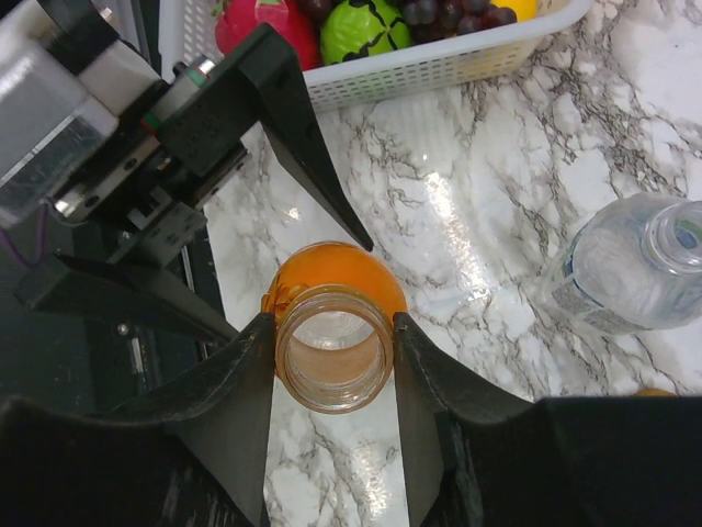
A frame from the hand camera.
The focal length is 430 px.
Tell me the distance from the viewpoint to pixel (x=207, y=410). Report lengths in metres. 0.070 m
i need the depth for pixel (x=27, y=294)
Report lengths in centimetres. 14.9 cm
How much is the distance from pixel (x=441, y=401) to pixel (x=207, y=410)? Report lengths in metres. 0.039 m
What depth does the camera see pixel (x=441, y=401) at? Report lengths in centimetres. 7.3 cm
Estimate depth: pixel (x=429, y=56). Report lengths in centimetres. 31.4 cm
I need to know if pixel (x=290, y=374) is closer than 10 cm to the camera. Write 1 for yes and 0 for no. 0
